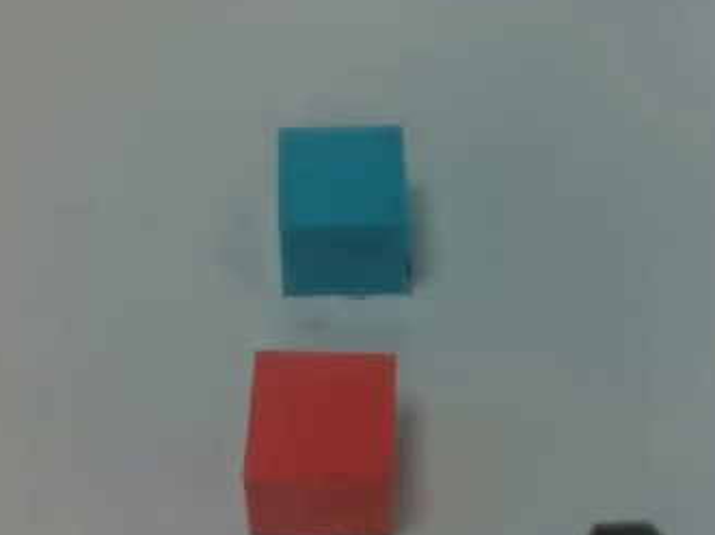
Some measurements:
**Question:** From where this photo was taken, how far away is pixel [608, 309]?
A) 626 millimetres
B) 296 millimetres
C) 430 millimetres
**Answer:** C) 430 millimetres

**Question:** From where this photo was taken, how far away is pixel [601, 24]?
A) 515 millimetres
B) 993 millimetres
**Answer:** A) 515 millimetres

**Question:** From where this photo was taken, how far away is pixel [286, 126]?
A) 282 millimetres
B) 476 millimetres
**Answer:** B) 476 millimetres

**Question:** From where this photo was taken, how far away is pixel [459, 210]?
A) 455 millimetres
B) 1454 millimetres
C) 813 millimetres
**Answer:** A) 455 millimetres

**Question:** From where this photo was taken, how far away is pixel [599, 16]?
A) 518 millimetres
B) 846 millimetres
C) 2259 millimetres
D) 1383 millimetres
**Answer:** A) 518 millimetres

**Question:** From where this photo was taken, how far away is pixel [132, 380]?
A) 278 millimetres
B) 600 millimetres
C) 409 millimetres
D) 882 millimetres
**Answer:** C) 409 millimetres

